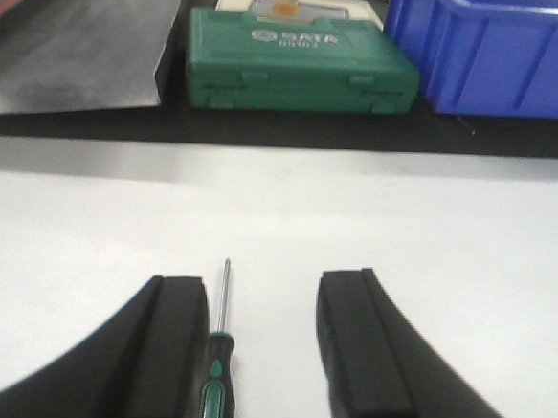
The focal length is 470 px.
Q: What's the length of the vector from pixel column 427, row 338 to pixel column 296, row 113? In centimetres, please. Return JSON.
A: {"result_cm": 37.9}
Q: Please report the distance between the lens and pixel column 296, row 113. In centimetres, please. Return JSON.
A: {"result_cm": 70.2}
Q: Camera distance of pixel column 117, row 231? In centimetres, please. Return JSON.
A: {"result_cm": 51.6}
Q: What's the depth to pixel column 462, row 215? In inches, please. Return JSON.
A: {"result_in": 24.0}
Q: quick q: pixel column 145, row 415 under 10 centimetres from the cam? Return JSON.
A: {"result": true}
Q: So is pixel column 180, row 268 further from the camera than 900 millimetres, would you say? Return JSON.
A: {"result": false}
